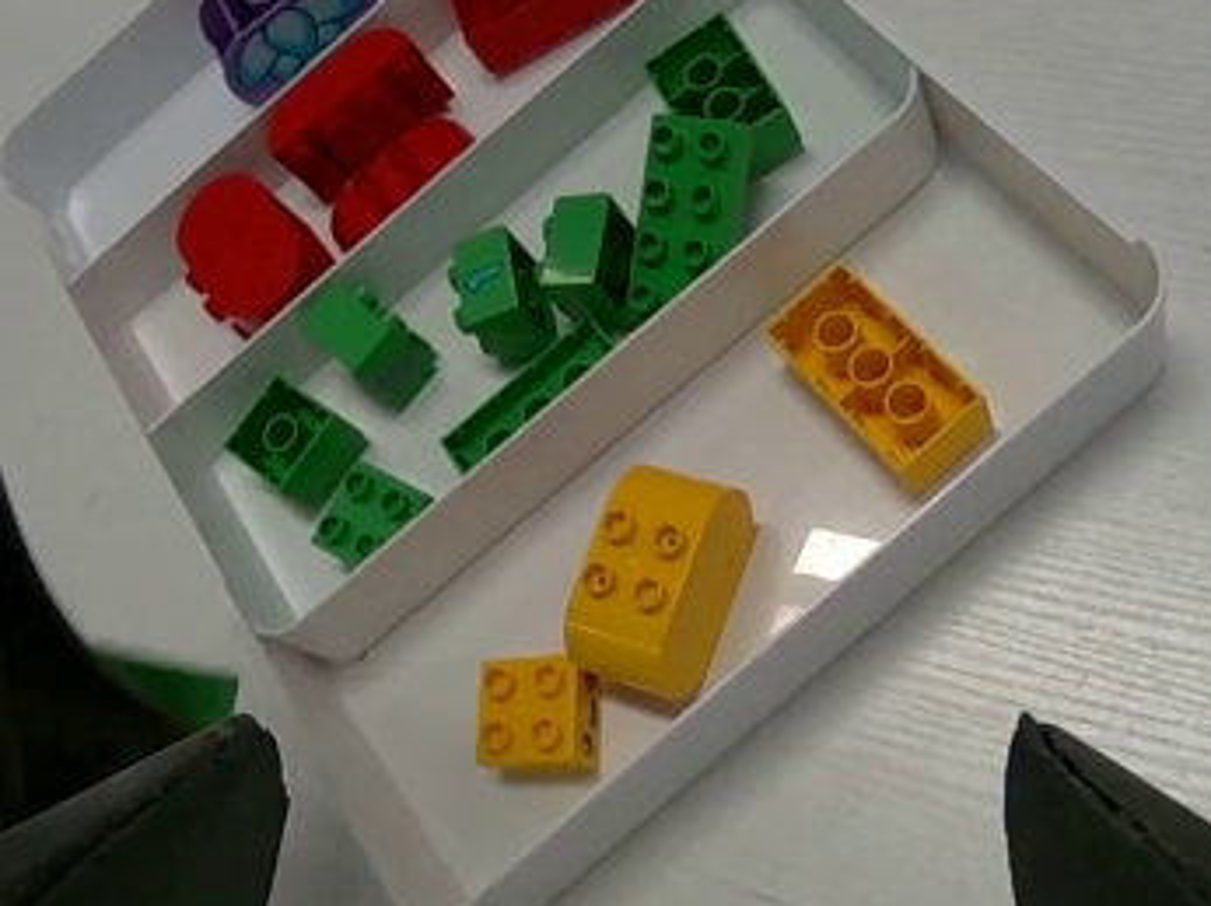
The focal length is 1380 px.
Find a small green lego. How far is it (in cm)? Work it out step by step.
Pixel: (299, 446)
Edges: (249, 410), (340, 476)
Span in pixels = sqrt((340 - 249)^2 + (476 - 410)^2) = 112 px
Actual span: about 3.9 cm
Distance = focal length * actual span / span in pixels = 1380 * 3.9 / 112 = 48.1 cm
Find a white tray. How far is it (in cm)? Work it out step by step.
Pixel: (904, 190)
Edges: (220, 562), (852, 15)
Span in pixels = sqrt((852 - 220)^2 + (562 - 15)^2) = 836 px
Actual span: about 26.8 cm
Distance = focal length * actual span / span in pixels = 1380 * 26.8 / 836 = 44.2 cm
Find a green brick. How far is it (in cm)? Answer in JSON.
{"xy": [712, 78], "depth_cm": 44.6}
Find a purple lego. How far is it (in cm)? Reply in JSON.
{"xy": [285, 8], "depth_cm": 48.4}
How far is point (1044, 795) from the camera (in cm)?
13.4
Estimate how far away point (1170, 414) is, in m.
0.385
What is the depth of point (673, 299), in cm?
40.4
